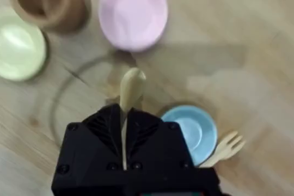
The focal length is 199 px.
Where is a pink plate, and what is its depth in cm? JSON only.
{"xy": [133, 22], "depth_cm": 23.1}
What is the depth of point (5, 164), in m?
0.275
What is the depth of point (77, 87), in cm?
25.5
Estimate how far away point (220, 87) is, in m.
0.249
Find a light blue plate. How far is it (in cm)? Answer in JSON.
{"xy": [193, 127], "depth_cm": 25.3}
